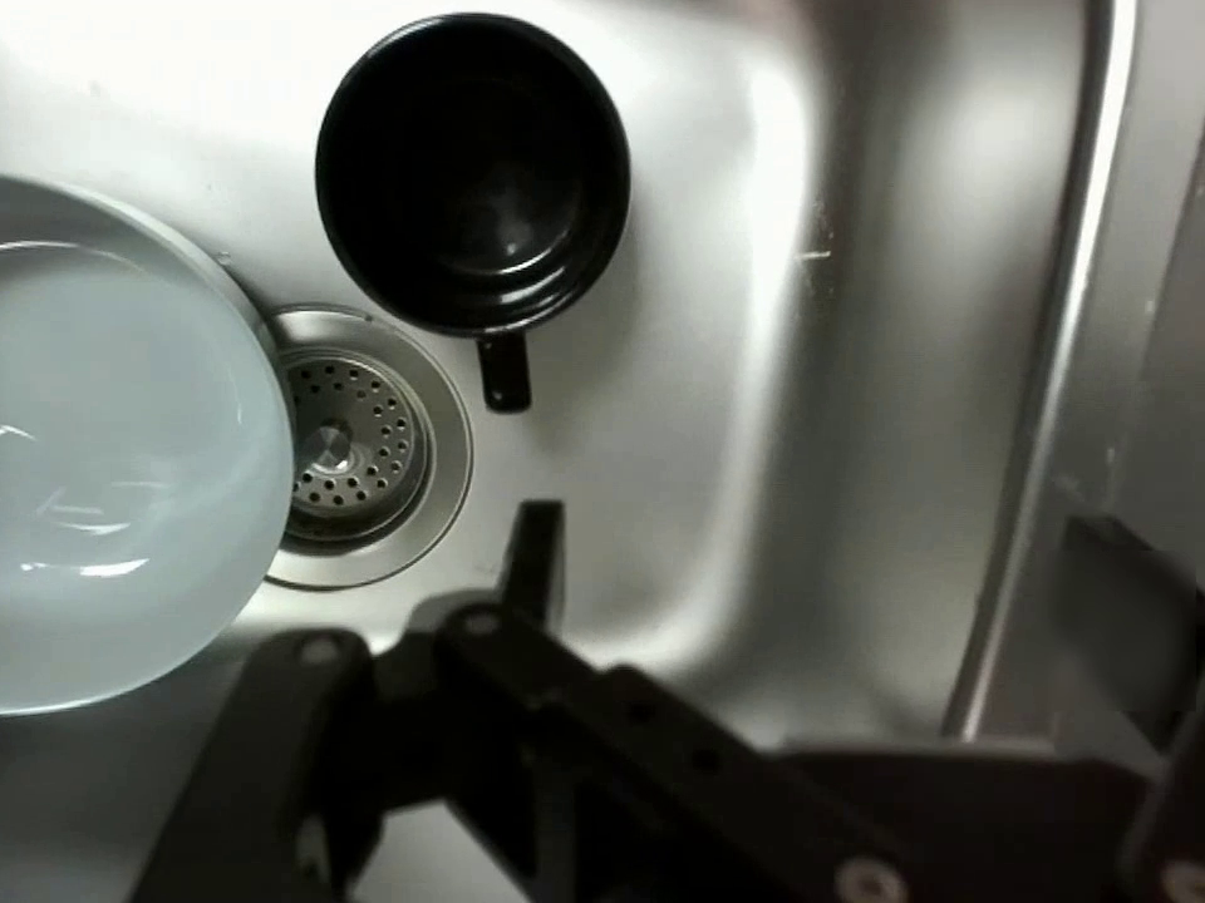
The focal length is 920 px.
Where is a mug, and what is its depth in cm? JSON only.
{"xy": [473, 177], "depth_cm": 28.5}
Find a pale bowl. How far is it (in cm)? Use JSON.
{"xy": [49, 438], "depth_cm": 35.5}
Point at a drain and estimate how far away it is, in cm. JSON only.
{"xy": [349, 438], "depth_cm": 37.4}
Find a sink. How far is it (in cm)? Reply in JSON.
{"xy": [1078, 251], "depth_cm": 25.5}
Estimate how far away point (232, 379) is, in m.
0.36
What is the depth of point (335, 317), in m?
0.36
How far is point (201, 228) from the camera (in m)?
0.34
